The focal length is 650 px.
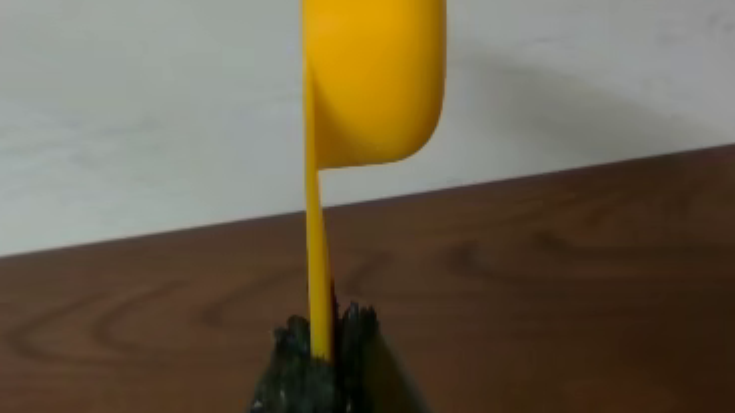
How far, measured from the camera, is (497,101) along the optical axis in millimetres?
554

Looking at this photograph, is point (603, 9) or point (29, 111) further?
point (29, 111)

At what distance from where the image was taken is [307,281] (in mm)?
592

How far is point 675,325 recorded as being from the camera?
0.508m

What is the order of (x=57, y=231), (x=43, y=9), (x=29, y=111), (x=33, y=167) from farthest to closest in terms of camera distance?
(x=57, y=231)
(x=33, y=167)
(x=29, y=111)
(x=43, y=9)

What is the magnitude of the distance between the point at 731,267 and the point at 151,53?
48.4 cm

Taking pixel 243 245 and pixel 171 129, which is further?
pixel 243 245

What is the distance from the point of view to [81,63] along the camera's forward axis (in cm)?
50.4

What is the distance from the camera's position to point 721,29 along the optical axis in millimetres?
512

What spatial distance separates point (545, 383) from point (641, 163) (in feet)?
0.768

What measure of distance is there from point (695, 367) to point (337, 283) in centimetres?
27.8

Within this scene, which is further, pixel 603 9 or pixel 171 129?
pixel 171 129

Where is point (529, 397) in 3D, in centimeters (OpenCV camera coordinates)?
(11.5, 13.6, 49.2)

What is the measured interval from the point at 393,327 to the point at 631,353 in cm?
17.7

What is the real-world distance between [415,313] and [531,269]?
103mm

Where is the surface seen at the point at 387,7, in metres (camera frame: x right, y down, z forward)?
(0.003, -0.033, 0.105)

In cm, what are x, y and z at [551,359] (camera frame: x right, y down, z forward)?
(13.5, 11.2, 50.8)

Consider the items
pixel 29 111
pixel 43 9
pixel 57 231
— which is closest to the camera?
pixel 43 9

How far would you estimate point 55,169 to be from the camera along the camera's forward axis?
23.18 inches

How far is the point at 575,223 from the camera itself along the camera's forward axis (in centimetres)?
58.0

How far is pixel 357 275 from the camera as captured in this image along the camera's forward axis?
1.921 ft

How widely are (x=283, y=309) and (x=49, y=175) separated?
258mm

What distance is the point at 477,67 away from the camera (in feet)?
1.726
